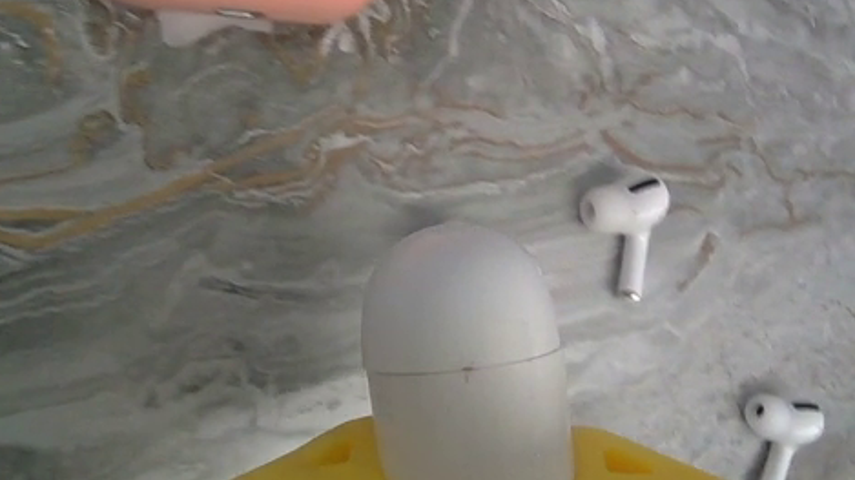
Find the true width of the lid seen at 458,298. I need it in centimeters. Something like 1.9 centimeters.
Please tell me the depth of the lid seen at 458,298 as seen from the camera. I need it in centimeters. 7.1 centimeters from the camera.
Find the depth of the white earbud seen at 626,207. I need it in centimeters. Around 17.9 centimeters.
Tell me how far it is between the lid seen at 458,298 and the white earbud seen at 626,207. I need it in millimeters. About 116 millimeters.
